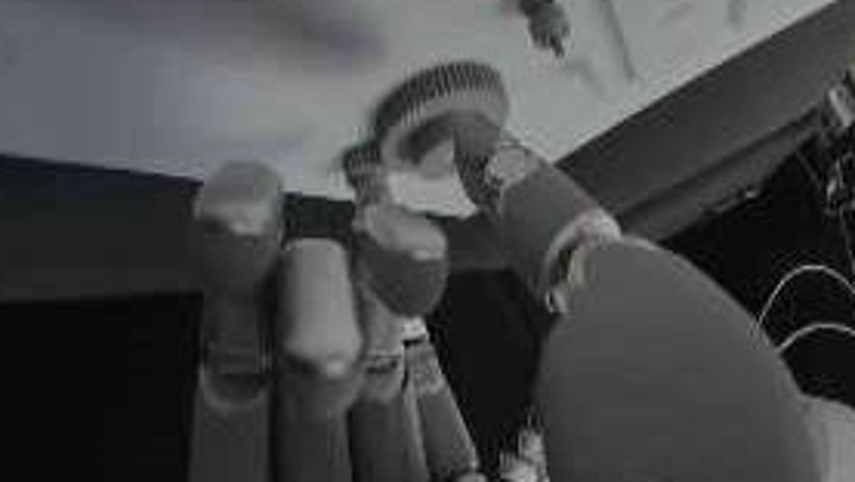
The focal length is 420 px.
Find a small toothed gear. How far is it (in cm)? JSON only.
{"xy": [415, 125], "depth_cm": 16.3}
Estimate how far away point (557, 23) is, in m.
0.132
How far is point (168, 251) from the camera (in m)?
0.196
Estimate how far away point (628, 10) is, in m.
0.151
